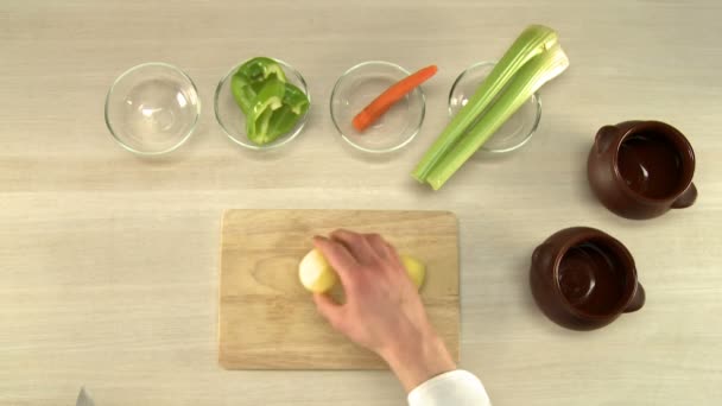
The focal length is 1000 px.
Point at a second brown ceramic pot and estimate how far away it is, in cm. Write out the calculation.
Pixel: (584, 279)
Opposite edges: (532, 260), (644, 299)
Size in the image = sqrt((644 - 532)^2 + (299 - 260)^2) = 119 px
True size: about 13.5 cm
Depth = focal length * true size / size in the image = 1000 * 13.5 / 119 = 113.4 cm
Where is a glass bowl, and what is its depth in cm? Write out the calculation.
Pixel: (152, 108)
Opposite edges: (111, 133), (192, 83)
Size in the image = sqrt((192 - 111)^2 + (133 - 83)^2) = 95 px
True size: about 11.5 cm
Depth = focal length * true size / size in the image = 1000 * 11.5 / 95 = 121.1 cm
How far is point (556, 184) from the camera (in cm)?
119.8
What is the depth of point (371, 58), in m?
1.22
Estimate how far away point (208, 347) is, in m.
1.15
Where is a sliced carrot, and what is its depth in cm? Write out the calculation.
Pixel: (391, 97)
Opposite edges: (354, 126), (435, 65)
Size in the image = sqrt((435 - 354)^2 + (126 - 65)^2) = 101 px
True size: about 12.0 cm
Depth = focal length * true size / size in the image = 1000 * 12.0 / 101 = 118.8 cm
